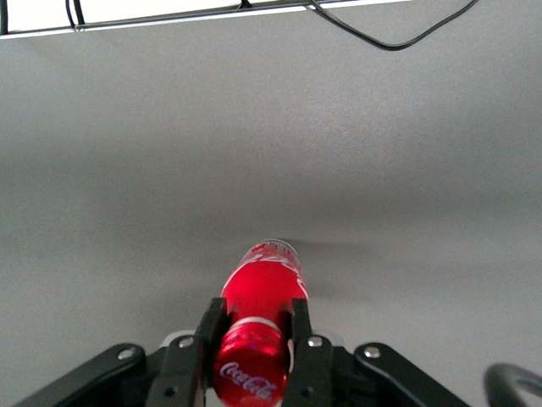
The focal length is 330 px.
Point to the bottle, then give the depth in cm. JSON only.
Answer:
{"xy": [263, 284], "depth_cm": 15.7}

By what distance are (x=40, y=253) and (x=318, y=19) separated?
327 millimetres

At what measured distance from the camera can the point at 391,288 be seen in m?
0.292

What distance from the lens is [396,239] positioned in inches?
11.47

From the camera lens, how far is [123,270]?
0.958 ft

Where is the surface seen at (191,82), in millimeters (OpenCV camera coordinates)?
(-74, -108, 289)

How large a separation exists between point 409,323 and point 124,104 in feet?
1.058

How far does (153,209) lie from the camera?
0.955 feet

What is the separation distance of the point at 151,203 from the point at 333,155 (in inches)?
6.60

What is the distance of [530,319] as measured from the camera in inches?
11.50

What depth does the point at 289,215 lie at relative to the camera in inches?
11.46

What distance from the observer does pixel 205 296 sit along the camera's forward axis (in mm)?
292

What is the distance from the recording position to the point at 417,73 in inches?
11.39

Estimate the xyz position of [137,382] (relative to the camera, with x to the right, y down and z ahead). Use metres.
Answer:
(-0.035, 0.046, 0.083)

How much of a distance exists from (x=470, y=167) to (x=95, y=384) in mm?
313
